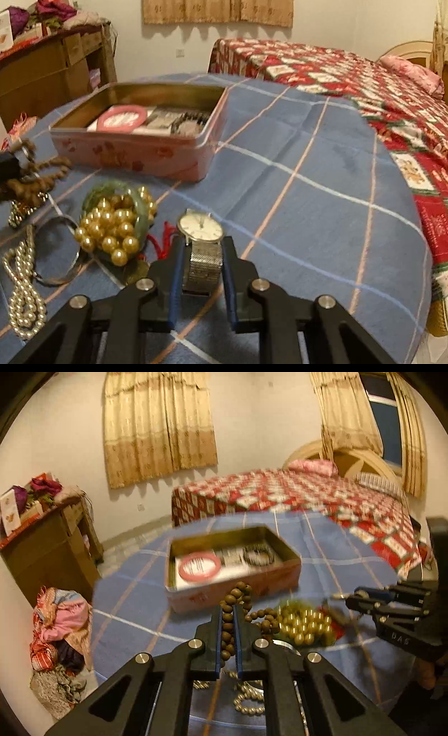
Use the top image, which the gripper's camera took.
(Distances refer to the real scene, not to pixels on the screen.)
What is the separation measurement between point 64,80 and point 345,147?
4.019 feet

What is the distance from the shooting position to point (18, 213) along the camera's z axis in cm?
15.1

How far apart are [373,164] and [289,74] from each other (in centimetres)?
41.5

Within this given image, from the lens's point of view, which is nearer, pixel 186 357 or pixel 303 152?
pixel 186 357

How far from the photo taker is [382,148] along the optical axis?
24.6 centimetres

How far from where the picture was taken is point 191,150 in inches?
7.27

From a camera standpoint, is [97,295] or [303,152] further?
[303,152]

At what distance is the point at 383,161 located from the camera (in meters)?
0.230

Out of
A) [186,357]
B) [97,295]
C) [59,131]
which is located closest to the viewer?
[186,357]

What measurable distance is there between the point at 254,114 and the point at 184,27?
204.8cm

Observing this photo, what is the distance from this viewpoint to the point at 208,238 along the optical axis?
11.5 cm

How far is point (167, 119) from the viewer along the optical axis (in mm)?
298

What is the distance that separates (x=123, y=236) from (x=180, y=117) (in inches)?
8.39

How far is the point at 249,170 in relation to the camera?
22.5 cm

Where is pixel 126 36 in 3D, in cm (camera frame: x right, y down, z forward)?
(-90.5, -143.2, 164.8)

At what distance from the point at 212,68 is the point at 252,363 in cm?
154.3

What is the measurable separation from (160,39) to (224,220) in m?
2.231

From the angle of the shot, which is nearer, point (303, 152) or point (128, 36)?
point (303, 152)

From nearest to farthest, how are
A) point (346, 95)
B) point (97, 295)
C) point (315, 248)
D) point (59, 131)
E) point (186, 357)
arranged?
point (186, 357) → point (97, 295) → point (315, 248) → point (59, 131) → point (346, 95)

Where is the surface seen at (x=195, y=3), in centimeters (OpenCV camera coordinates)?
(-20.7, -166.5, 153.6)

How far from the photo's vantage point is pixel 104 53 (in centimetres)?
140.5

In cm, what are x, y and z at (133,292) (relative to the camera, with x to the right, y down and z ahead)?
(-3.1, 4.0, 6.6)

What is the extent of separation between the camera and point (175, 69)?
2046mm
